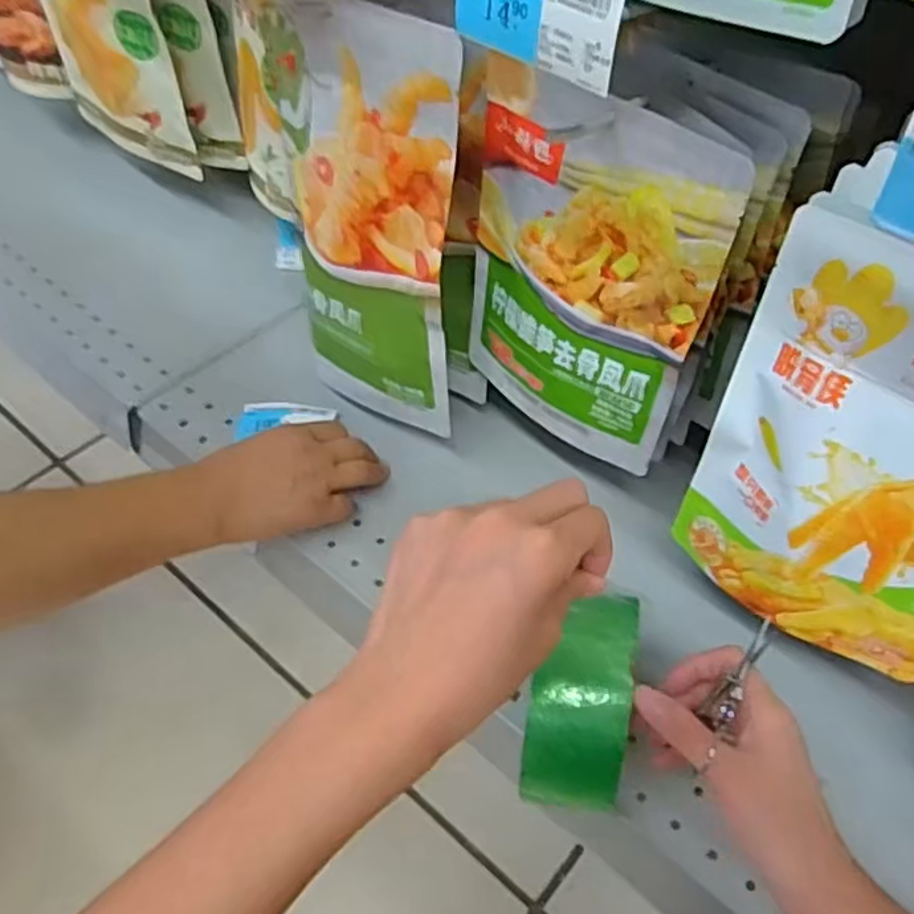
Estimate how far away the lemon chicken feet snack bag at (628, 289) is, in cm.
49.9
